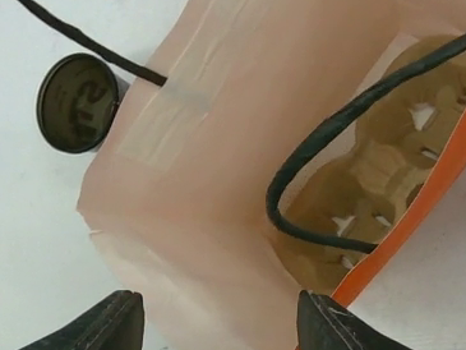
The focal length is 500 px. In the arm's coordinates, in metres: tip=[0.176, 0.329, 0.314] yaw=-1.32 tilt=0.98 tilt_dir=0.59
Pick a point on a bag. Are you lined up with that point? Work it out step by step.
Bag: pixel (308, 9)
Going straight down, the gripper lands at: (375, 254)
Gap right in the picture ≈ -0.008 m
Gap up in the picture ≈ 0.138 m
Picture right, in the arm's axes = (cos(yaw), sin(yaw)) = (cos(-1.32), sin(-1.32)) = (0.248, -0.969)
Picture up, in the arm's axes = (-sin(yaw), cos(yaw)) = (0.969, 0.248)
Move = gap right × picture right + gap up × picture up = -0.008 × (0.248, -0.969) + 0.138 × (0.969, 0.248) = (0.132, 0.042) m
Target = tip + move = (0.176, 0.329) + (0.132, 0.042) = (0.308, 0.371) m
Length of the move = √(0.132² + 0.042²) = 0.139 m
Lined up (within 0.02 m)? 0.139 ≥ 0.02, so no
